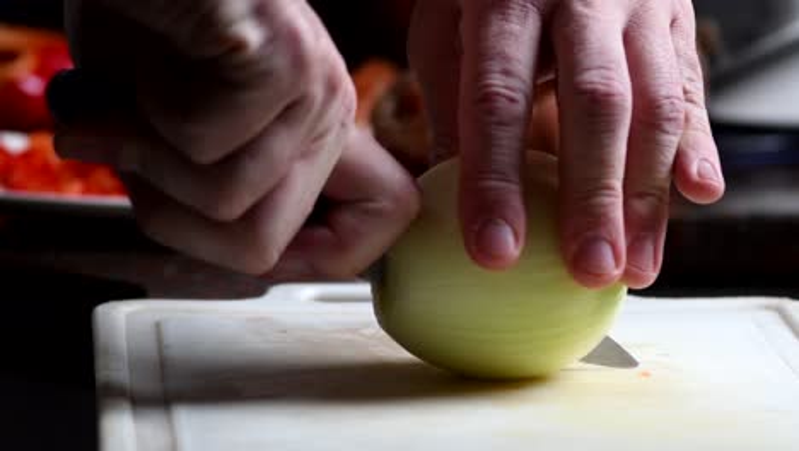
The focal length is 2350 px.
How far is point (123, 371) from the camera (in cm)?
74.0
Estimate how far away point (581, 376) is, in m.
0.759
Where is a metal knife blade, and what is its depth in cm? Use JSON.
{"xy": [610, 356], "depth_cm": 78.2}
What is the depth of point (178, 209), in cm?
67.6
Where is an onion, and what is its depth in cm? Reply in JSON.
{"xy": [489, 299], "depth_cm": 72.8}
